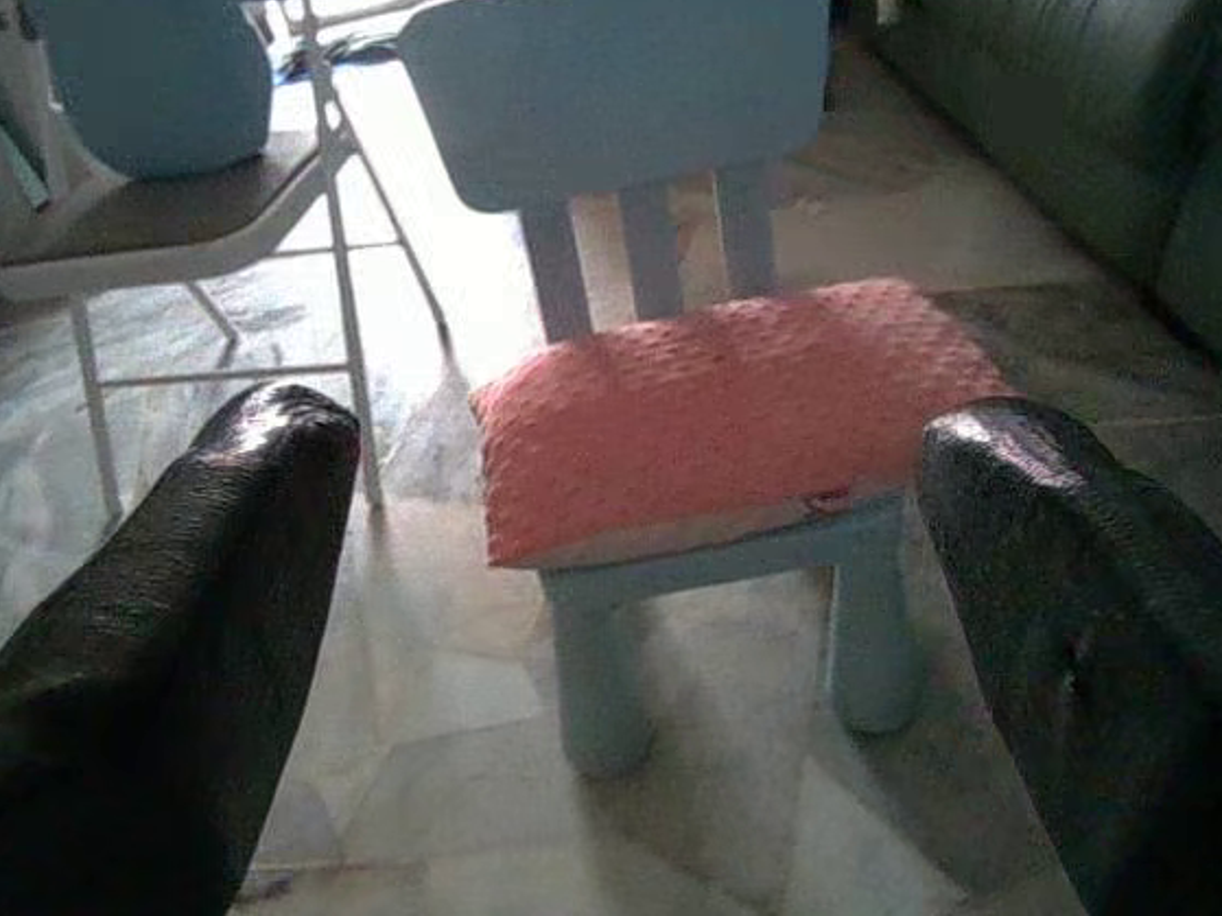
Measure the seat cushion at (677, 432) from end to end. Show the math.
Actual size ≈ 38.6 cm
Edges: (487, 476), (988, 362)
Apparent size = sqrt((988 - 487)^2 + (476 - 362)^2) = 514 px
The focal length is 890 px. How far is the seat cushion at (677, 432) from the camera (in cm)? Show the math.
Distance = focal length * actual size / apparent size = 890 * 38.6 / 514 = 66.8 cm
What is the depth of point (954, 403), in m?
0.64
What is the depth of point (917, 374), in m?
0.66
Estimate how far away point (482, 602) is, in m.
0.99
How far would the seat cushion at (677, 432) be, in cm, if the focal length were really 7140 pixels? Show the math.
Distance = focal length * actual size / apparent size = 7140 * 38.6 / 514 = 536.2 cm
